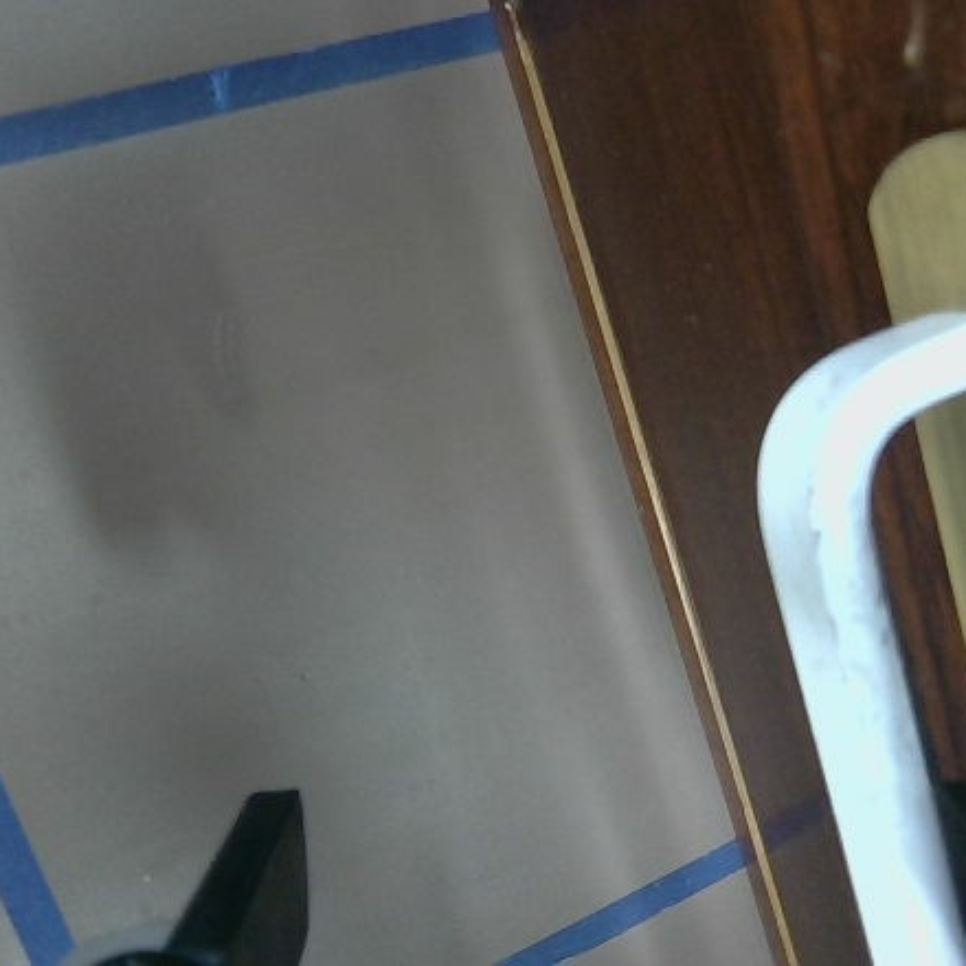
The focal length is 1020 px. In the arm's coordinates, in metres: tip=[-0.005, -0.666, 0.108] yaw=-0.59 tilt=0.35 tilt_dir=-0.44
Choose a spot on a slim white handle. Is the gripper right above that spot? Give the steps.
Slim white handle: at (852, 635)
Spot straight below the gripper: (430, 639)
Error right in the picture ≈ 0.015 m
Error up in the picture ≈ 0.035 m
Picture right, in the arm's axes = (cos(yaw), sin(yaw)) = (cos(-0.59), sin(-0.59)) = (0.831, -0.556)
Picture up, in the arm's axes = (-sin(yaw), cos(yaw)) = (0.556, 0.831)
Move = error right × picture right + error up × picture up = 0.015 × (0.831, -0.556) + 0.035 × (0.556, 0.831) = (0.032, 0.021) m
Target = tip + move = (-0.005, -0.666) + (0.032, 0.021) = (0.027, -0.645) m
Distance to move = √(0.032² + 0.021²) = 0.038 m
Lined up (within 0.02 m)? 0.038 ≥ 0.02, so no
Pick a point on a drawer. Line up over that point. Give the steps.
Drawer: at (719, 354)
Spot straight below the gripper: (430, 639)
Error right in the picture ≈ 0.041 m
Error up in the picture ≈ 0.072 m
Picture right, in the arm's axes = (cos(yaw), sin(yaw)) = (cos(-0.59), sin(-0.59)) = (0.831, -0.556)
Picture up, in the arm's axes = (-sin(yaw), cos(yaw)) = (0.556, 0.831)
Move = error right × picture right + error up × picture up = 0.041 × (0.831, -0.556) + 0.072 × (0.556, 0.831) = (0.074, 0.037) m
Target = tip + move = (-0.005, -0.666) + (0.074, 0.037) = (0.069, -0.629) m
Distance to move = √(0.074² + 0.037²) = 0.083 m
Lined up before moving (within 0.02 m)? 0.083 ≥ 0.02, so no
